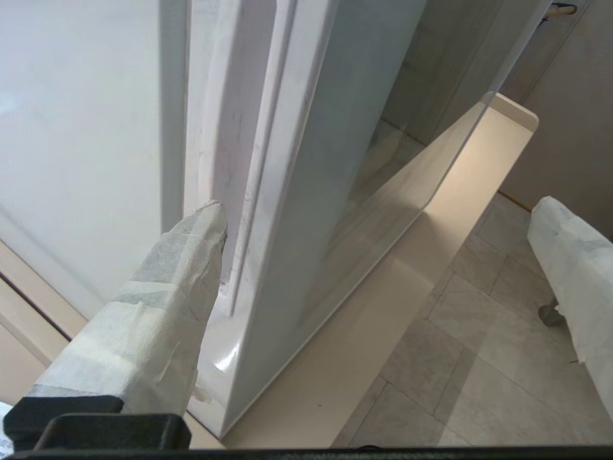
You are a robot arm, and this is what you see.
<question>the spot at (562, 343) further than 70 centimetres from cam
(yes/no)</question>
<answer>Yes</answer>
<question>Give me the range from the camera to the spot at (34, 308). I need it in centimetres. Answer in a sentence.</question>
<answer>The spot at (34, 308) appears at a camera distance of 33.4 centimetres.</answer>
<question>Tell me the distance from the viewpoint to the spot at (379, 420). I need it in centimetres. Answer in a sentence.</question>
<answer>The distance from the camera to the spot at (379, 420) is 110.6 centimetres.</answer>
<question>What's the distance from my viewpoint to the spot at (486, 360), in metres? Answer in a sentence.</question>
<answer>Along the camera's viewing axis, the spot at (486, 360) is 1.326 metres out.</answer>
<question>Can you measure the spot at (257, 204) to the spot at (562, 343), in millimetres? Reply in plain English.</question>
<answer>Straight-line distance, the spot at (257, 204) to the spot at (562, 343): 1713 millimetres.</answer>
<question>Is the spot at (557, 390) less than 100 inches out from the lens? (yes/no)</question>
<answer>Yes</answer>
